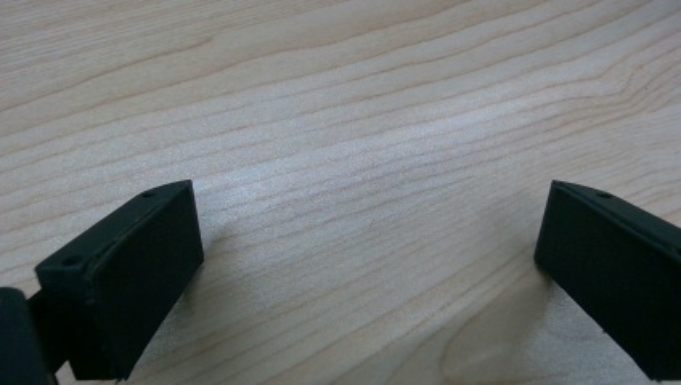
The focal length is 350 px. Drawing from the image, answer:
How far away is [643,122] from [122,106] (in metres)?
0.178

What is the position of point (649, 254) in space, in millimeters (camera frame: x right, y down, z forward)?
(51, 10, 57)

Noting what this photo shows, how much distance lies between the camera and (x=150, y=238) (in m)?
0.068

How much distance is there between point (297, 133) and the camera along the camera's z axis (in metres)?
0.114

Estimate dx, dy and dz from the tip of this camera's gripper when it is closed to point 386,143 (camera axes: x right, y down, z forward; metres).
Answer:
(0.005, -0.018, 0.002)

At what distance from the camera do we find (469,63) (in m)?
0.129

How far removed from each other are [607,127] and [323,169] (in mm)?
97

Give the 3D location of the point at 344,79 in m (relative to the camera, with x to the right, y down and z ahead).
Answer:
(0.001, -0.041, 0.125)

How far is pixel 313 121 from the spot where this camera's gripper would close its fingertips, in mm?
33

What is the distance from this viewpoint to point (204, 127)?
115 millimetres

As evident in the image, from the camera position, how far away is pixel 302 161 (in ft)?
0.361

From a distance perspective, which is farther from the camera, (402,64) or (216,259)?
(402,64)

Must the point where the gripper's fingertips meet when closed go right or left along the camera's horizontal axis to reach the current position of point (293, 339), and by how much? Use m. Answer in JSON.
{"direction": "left", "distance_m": 0.022}

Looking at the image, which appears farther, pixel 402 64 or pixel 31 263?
pixel 402 64

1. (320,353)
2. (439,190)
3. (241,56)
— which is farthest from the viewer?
(241,56)

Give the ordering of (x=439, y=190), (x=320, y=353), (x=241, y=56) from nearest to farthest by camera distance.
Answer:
(x=320, y=353), (x=439, y=190), (x=241, y=56)

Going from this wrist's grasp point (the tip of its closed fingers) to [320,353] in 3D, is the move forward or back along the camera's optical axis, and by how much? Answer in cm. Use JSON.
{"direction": "back", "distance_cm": 2.6}

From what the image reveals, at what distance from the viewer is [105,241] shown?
6.0cm

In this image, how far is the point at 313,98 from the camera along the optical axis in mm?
121

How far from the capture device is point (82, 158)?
0.109 metres

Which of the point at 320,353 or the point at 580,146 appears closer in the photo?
the point at 320,353

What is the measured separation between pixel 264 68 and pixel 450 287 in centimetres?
9.7

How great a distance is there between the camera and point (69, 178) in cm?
10.6

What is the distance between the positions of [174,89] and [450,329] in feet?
0.384

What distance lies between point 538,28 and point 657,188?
7.4 centimetres

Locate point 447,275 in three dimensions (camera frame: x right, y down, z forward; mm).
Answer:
(29, 22, 95)

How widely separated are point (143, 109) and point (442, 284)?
0.111 meters
